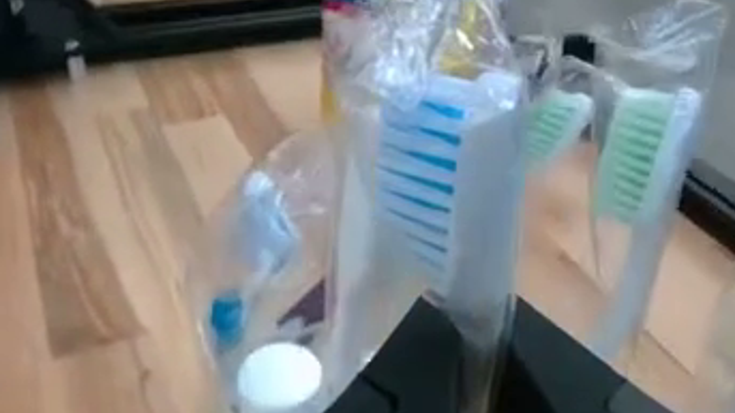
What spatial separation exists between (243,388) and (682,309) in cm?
26.2

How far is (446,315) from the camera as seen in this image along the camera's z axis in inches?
3.72

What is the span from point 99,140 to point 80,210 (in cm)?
7.7

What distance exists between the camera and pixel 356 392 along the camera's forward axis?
7.2 cm

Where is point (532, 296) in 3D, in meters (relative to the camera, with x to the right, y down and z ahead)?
(0.086, 0.047, 0.359)

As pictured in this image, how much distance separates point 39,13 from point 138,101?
111mm

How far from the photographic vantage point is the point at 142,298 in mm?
344

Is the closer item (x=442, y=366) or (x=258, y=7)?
(x=442, y=366)

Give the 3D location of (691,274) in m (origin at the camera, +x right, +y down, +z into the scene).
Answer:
(0.180, 0.038, 0.378)

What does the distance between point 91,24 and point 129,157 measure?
15.3 centimetres

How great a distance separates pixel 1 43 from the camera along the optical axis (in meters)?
0.501

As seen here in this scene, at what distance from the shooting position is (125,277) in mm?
355

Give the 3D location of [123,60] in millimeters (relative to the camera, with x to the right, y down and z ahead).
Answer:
(-188, -113, 547)

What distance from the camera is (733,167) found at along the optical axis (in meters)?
2.182

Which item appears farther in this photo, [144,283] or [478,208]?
[144,283]

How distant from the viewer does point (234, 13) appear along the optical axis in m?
0.618

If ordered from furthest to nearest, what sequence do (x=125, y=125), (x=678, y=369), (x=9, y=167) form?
(x=125, y=125)
(x=9, y=167)
(x=678, y=369)

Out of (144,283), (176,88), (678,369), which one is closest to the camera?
(678,369)

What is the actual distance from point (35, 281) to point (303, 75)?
0.267 metres

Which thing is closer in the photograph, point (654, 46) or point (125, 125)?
point (654, 46)

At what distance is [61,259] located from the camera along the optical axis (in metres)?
0.363

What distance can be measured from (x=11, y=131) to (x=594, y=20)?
305.8cm

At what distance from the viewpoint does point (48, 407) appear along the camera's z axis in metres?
0.291
